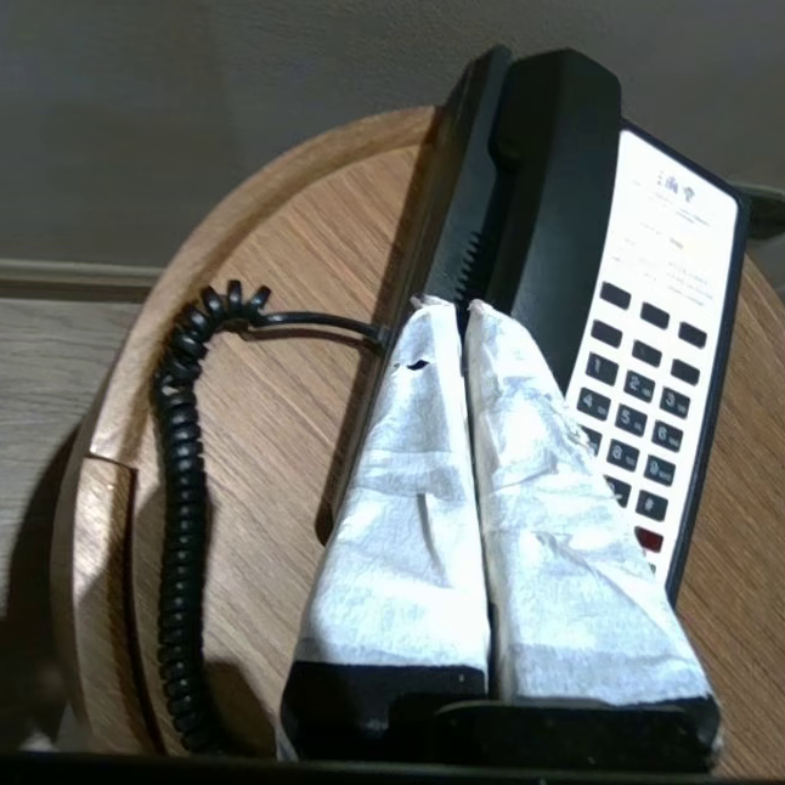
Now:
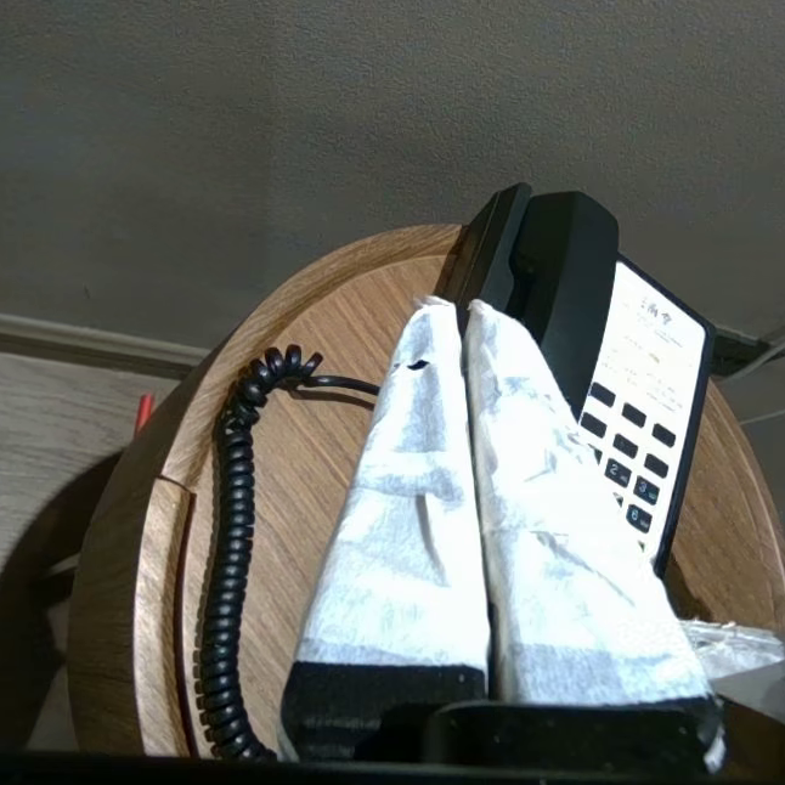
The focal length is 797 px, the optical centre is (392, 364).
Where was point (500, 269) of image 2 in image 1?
[478, 157]
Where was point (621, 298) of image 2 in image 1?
[630, 176]
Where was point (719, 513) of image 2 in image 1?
[764, 409]
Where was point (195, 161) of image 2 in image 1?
[131, 65]
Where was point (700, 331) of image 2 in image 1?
[731, 203]
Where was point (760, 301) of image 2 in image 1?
out of view
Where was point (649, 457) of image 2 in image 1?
[676, 363]
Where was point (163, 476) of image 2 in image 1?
[93, 455]
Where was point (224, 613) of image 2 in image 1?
[178, 605]
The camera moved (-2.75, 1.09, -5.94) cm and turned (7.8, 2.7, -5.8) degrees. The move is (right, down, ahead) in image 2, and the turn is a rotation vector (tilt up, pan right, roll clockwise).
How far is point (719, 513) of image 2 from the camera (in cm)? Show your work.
Match in image 1: (764, 409)
Lens distortion: small
Corrected for the turn = (764, 409) rotated by (-7.8, -2.7, 5.8) degrees = (714, 553)
Shift in y = 553 − 513 = 40 px
Pixels from centre = 553 − 364 = 189 px
Depth = (focal length × move down − pixels from centre × move ahead) ÷ shift = (797 × 1.09 − 189 × (-5.94)) ÷ 40 = (868.73 − (-1122.66)) ÷ 40 = 1991.39 ÷ 40 = 49.8 cm
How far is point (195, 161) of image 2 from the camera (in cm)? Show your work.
Match in image 1: (131, 65)
Lens distortion: small
Corrected for the turn = (131, 65) rotated by (-7.8, -2.7, 5.8) degrees = (126, 154)
Shift in x = 126 − 195 = -69 px
Pixels from centre = 126 − 392 = -266 px
Depth = (focal length × move right − pixels from centre × move ahead) ÷ shift = (797 × (-2.75) − (-266) × (-5.94)) ÷ (-69) = (-2191.75 − 1580.04) ÷ (-69) = -3771.79 ÷ (-69) = 54.7 cm
